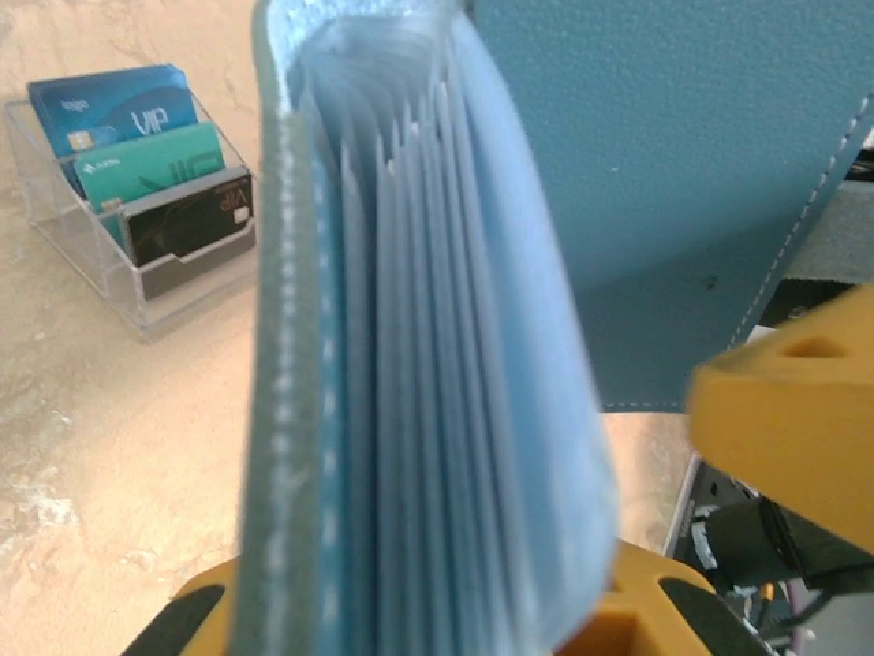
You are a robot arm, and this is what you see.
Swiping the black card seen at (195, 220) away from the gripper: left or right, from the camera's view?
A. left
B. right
A. left
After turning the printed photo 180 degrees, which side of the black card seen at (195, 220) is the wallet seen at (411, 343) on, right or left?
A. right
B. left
B. left
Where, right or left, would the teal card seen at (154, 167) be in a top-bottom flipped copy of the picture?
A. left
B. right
A. left
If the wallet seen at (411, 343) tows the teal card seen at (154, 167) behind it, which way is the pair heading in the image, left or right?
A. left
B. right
B. right
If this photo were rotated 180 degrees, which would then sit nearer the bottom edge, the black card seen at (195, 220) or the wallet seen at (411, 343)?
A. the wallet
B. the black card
B. the black card
